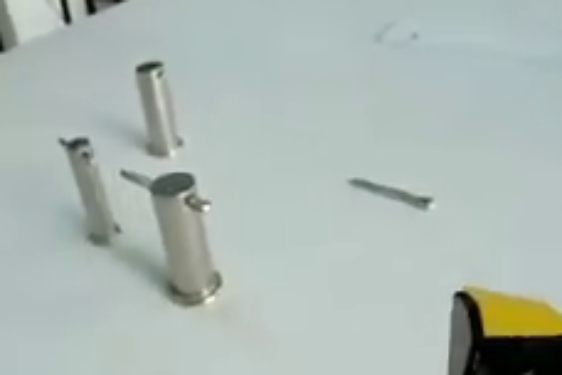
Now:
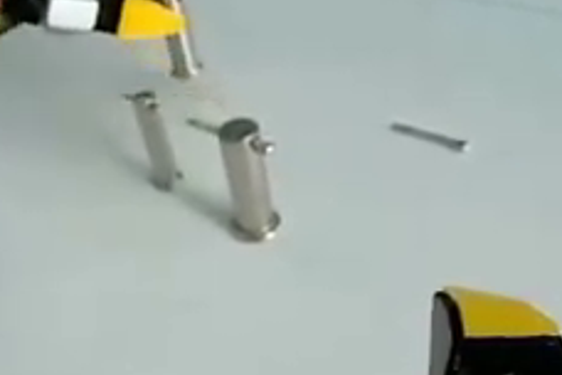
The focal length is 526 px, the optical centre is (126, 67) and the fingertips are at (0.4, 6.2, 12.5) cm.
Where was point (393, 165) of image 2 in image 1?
[350, 224]
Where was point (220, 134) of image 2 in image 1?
[153, 189]
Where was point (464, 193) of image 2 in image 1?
[428, 248]
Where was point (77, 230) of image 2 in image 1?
[3, 285]
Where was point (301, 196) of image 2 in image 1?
[246, 257]
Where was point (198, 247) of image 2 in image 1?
[134, 308]
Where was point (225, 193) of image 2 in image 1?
[160, 252]
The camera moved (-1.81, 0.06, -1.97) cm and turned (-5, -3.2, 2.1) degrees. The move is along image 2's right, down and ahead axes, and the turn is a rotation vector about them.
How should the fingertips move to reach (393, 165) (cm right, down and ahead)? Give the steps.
In image 1: (350, 224)
Lens distortion: too large to triangulate
Depth ≈ 26.9 cm
Right of the camera ≈ 15.2 cm
Down from the camera ≈ 5.6 cm
Offset = (right, down, depth) - fingertips = (15.2, 5.6, 26.9) - (0.4, 6.2, 12.5) = (14.8, -0.6, 14.4) cm
Would the fingertips close on that exact spot? no
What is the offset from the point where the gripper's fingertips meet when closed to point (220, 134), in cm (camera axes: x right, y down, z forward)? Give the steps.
In image 1: (153, 189)
Lens distortion: small
Corrected for the turn = (153, 189) rotated by (5, 3.2, -2.1) degrees = (185, 140)
Disparity in x = 185 - 220 = -35 px
Pixels from centre = 185 - 126 = 59 px
Depth = (focal length * move right - pixels from centre * move ahead) / disparity = (526 * (-1.81) - 59 * (-1.97)) / (-35) = (-952.06 - (-116.23)) / (-35) = -835.83 / (-35) = 23.9 cm
Right of the camera = (x - centre x) * depth / focal length = (220 - 126) * 23.9 / 526 = 4.3 cm
Down from the camera = (y - centre y) * depth / focal length = (134 - 67) * 23.9 / 526 = 3.0 cm
Offset = (right, down, depth) - fingertips = (4.3, 3.0, 23.9) - (0.4, 6.2, 12.5) = (3.9, -3.2, 11.4) cm
Would the fingertips close on that exact spot? no
